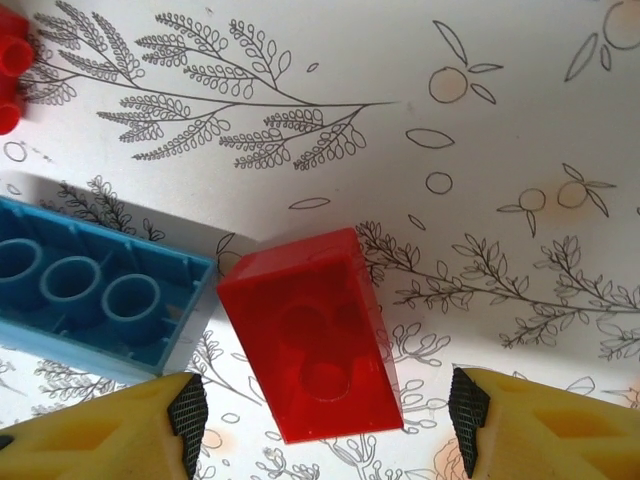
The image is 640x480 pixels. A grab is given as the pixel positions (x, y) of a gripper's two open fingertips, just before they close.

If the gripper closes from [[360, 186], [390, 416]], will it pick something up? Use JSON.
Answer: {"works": true}

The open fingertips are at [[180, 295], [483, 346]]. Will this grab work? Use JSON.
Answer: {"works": false, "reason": "blocked"}

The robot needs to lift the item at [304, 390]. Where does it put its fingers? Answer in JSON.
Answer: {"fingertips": [[307, 157], [409, 435]]}

